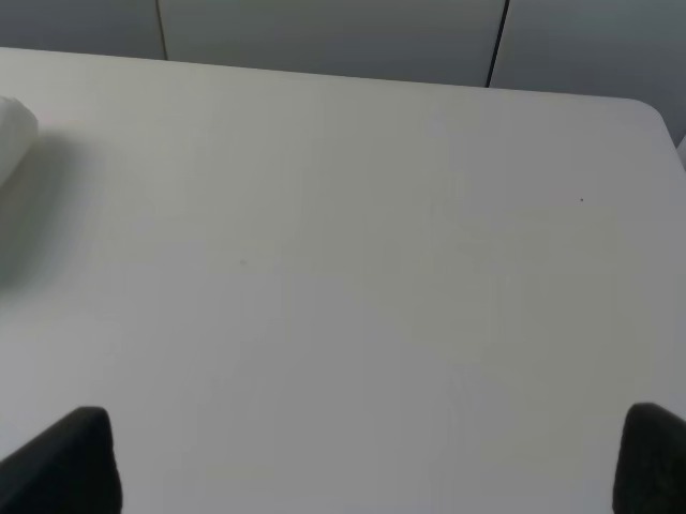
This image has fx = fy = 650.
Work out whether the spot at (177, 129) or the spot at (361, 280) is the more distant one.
the spot at (177, 129)
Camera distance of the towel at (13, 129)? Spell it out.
fifty-one centimetres
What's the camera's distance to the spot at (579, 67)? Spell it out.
seventy-five centimetres
